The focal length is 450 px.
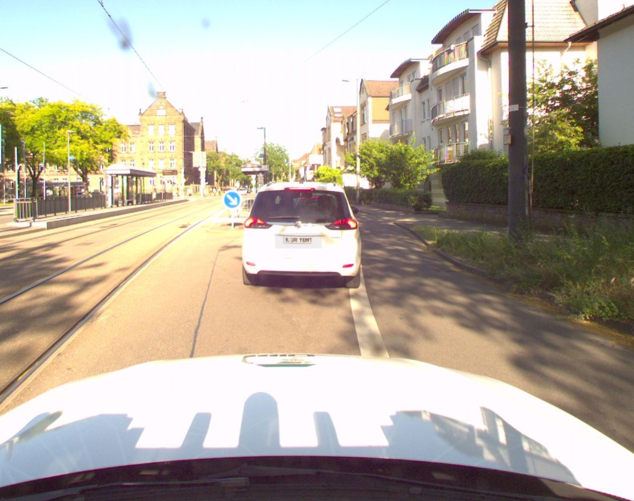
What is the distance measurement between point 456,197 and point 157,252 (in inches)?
500

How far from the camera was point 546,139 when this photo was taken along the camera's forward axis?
58.9 feet

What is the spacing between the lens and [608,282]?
19.1ft

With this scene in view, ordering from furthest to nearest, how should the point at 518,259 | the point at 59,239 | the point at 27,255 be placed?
1. the point at 59,239
2. the point at 27,255
3. the point at 518,259

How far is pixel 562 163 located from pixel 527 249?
5940 mm

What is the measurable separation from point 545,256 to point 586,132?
13400 mm

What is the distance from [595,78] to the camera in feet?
64.2

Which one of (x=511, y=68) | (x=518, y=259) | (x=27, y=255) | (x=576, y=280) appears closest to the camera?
(x=576, y=280)

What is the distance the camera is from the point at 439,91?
29.8m

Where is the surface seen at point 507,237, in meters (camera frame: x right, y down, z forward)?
(3.21, -0.28, 8.07)

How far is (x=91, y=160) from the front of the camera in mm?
50732

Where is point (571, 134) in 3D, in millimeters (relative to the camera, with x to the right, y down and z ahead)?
(9409, -4363, 17256)

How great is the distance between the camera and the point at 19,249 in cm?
1139

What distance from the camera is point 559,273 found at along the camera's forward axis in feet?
20.8

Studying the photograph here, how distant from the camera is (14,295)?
6435 millimetres

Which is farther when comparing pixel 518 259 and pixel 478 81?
pixel 478 81

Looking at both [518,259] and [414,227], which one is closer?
[518,259]

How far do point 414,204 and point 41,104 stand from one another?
5216cm

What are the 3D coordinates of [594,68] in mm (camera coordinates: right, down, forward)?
(11980, -7930, 19799)

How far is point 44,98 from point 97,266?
5720 cm

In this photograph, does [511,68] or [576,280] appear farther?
[511,68]

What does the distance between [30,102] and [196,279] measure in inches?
2379

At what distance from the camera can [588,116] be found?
1879 cm
